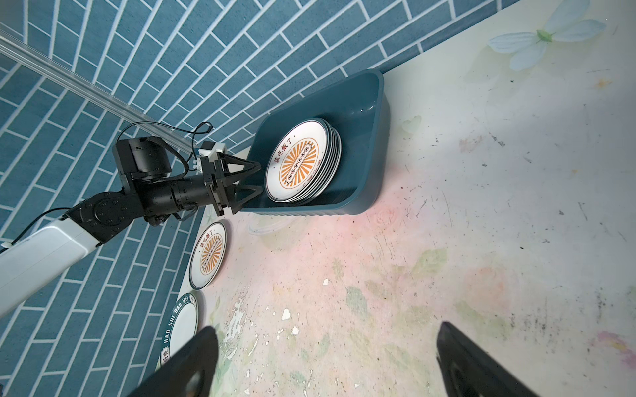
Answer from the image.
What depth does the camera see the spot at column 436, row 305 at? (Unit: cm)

27.2 cm

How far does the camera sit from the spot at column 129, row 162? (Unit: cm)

34.2 cm

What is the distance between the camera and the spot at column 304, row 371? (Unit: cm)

34.7 cm

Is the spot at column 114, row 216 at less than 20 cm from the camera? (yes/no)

no

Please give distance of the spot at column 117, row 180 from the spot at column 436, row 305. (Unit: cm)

86.6 cm

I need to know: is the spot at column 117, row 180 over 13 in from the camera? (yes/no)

yes

